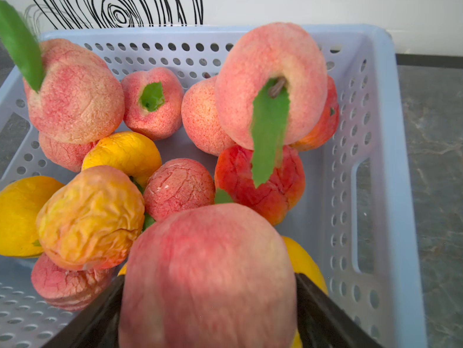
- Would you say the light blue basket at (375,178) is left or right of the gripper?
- right
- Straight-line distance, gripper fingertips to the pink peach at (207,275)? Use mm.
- 34 mm
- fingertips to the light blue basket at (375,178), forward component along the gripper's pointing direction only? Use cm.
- 4.0 cm
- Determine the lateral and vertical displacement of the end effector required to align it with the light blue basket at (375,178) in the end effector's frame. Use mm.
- right 95 mm and up 32 mm
